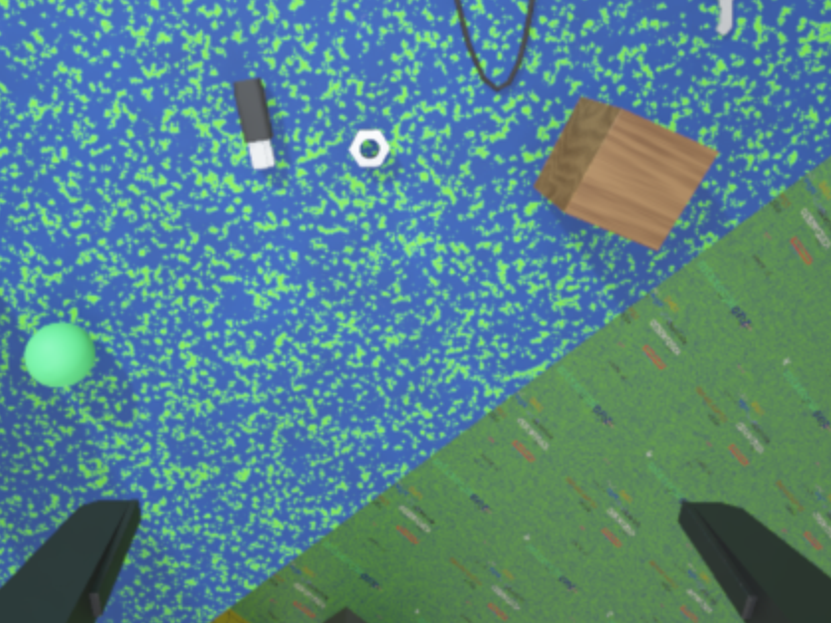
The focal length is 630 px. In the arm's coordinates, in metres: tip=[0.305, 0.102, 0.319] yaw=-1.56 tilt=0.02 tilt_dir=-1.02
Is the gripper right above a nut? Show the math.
Nut: at (375, 157)
Going straight down, the gripper lands at: (357, 157)
Error right in the image: about 0.010 m
Error up in the image: about 0.000 m
Image right, in the arm's axes = (cos(yaw), sin(yaw)) = (cos(-1.56), sin(-1.56)) = (0.011, -1.000)
Image up, in the arm's axes = (-sin(yaw), cos(yaw)) = (1.000, 0.011)
Move = error right * image right + error up * image up = 0.010 * (0.011, -1.000) + 0.000 * (1.000, 0.011) = (0.000, -0.010) m
Target = tip + move = (0.305, 0.102) + (0.000, -0.010) = (0.305, 0.092) m
Length of the move = sqrt(0.000^2 + (-0.010)^2) = 0.010 m
Lined up (within 0.02 m)? 0.010 < 0.02, so yes
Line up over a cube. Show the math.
Cube: at (623, 171)
Going straight down, the gripper lands at: (357, 157)
Error right in the image: about 0.132 m
Error up in the image: about 0.003 m
Image right, in the arm's axes = (cos(yaw), sin(yaw)) = (cos(-1.56), sin(-1.56)) = (0.011, -1.000)
Image up, in the arm's axes = (-sin(yaw), cos(yaw)) = (1.000, 0.011)
Move = error right * image right + error up * image up = 0.132 * (0.011, -1.000) + 0.003 * (1.000, 0.011) = (0.004, -0.132) m
Target = tip + move = (0.305, 0.102) + (0.004, -0.132) = (0.309, -0.030) m
Length of the move = sqrt(0.004^2 + (-0.132)^2) = 0.132 m
Lined up already (within 0.02 m)? 0.132 >= 0.02, so no
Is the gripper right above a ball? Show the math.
Ball: at (60, 354)
Going straight down, the gripper lands at: (357, 157)
Error right in the image: about -0.176 m
Error up in the image: about -0.113 m
Image right, in the arm's axes = (cos(yaw), sin(yaw)) = (cos(-1.56), sin(-1.56)) = (0.011, -1.000)
Image up, in the arm's axes = (-sin(yaw), cos(yaw)) = (1.000, 0.011)
Move = error right * image right + error up * image up = -0.176 * (0.011, -1.000) + (-0.113) * (1.000, 0.011) = (-0.115, 0.175) m
Target = tip + move = (0.305, 0.102) + (-0.115, 0.175) = (0.190, 0.277) m
Length of the move = sqrt((-0.115)^2 + 0.175^2) = 0.209 m
Lined up (within 0.02 m)? 0.209 >= 0.02, so no
